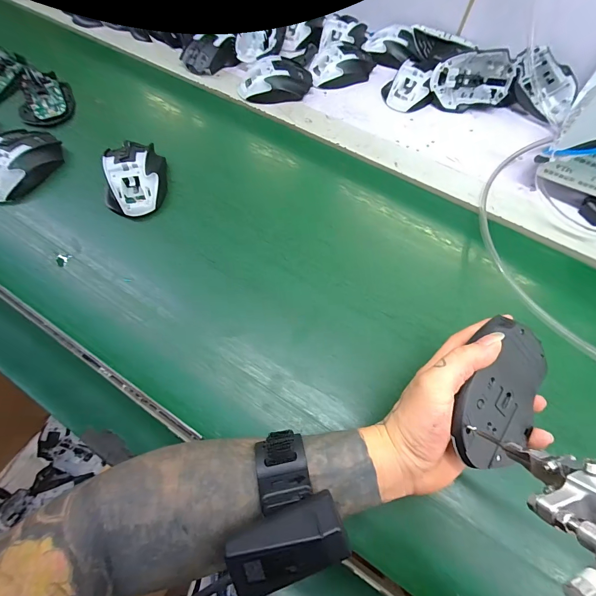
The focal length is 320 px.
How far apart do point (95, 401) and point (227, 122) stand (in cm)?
40.9

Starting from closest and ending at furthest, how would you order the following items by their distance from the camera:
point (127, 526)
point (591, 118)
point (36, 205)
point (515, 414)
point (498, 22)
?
point (127, 526)
point (515, 414)
point (591, 118)
point (36, 205)
point (498, 22)

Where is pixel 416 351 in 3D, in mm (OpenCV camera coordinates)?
(126, 56, 339)

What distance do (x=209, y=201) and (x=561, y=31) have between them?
54.6 cm

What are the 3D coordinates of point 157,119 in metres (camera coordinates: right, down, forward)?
(-0.215, -0.273, 0.487)

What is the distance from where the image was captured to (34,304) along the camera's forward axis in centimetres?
35.3

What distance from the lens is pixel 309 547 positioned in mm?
175

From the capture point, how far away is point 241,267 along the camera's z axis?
0.377 metres

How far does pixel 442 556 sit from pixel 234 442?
19.9cm

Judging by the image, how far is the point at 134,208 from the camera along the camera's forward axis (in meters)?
0.397

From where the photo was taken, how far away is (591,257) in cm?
38.3

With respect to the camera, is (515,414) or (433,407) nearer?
(433,407)

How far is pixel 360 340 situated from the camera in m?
0.345

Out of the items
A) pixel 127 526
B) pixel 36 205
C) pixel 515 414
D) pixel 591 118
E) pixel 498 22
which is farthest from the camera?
pixel 498 22

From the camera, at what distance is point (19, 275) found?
369mm

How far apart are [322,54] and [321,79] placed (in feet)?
0.146

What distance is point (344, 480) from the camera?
0.224 m

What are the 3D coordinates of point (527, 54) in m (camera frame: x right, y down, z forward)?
(0.330, -0.351, 0.459)

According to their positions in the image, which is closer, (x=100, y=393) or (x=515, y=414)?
(x=515, y=414)

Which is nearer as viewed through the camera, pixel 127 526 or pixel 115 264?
pixel 127 526

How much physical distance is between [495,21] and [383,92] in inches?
7.20

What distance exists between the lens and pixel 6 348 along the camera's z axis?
1.009 feet

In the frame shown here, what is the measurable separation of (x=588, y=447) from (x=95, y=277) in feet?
1.782
